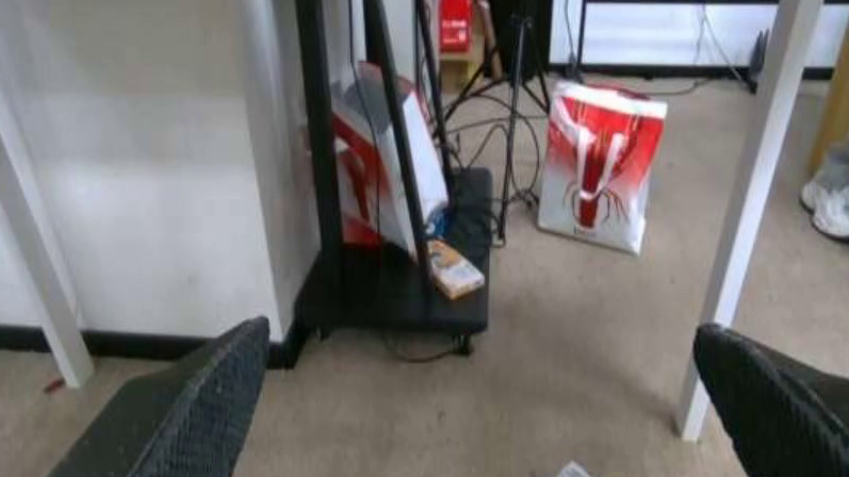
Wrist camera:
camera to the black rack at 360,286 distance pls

115.0 centimetres or so.

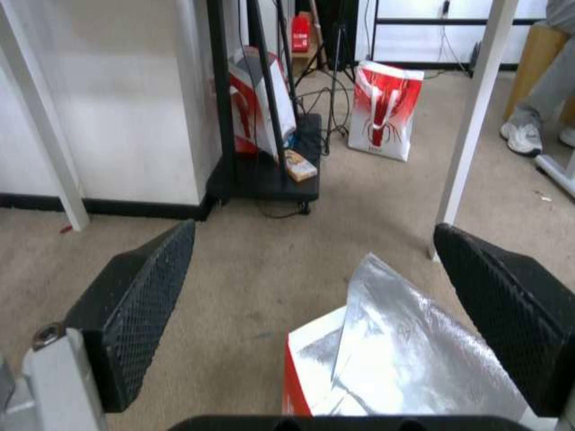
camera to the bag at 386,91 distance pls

126.4 centimetres or so.

